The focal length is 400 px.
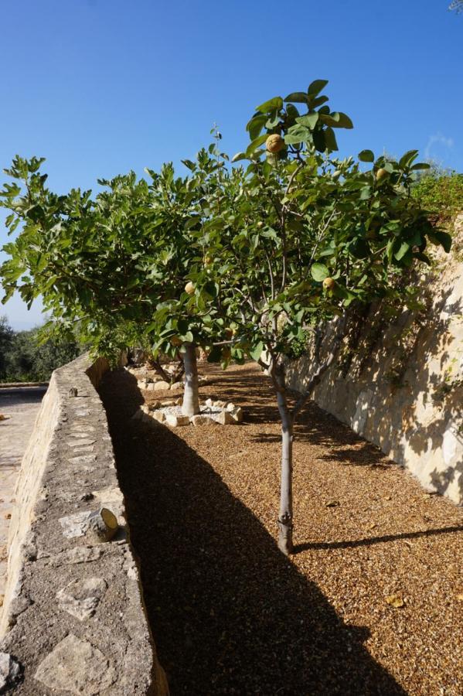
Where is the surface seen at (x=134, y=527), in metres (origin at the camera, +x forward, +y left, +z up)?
(3.79, 0.91, -1.70)

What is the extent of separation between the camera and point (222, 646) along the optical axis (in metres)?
2.45

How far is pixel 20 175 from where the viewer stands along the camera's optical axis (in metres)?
3.88

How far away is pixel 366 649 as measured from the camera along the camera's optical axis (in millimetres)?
2426

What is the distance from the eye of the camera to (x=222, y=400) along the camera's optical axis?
30.7 ft

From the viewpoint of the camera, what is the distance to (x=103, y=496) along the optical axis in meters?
2.86

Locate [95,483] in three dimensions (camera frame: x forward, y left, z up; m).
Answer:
(3.06, 1.04, -1.04)

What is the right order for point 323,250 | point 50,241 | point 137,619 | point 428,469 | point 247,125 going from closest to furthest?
point 137,619
point 247,125
point 323,250
point 50,241
point 428,469

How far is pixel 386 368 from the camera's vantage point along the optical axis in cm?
591

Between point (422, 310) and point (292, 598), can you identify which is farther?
point (422, 310)

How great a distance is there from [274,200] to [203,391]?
789cm

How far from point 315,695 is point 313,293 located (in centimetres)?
241

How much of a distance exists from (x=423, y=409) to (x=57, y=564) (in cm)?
427

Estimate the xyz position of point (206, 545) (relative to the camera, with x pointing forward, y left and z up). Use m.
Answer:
(3.49, 0.22, -1.72)

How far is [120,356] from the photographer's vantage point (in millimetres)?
16359

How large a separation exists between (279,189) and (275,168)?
0.22m

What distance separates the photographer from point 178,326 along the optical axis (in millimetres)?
2848

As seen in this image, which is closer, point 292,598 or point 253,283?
point 292,598

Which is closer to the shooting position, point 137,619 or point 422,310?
point 137,619

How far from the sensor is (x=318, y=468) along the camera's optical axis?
5.23m

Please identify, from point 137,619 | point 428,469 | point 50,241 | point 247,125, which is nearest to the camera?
point 137,619

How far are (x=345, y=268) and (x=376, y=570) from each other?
2.42 m

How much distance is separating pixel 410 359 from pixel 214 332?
10.4ft
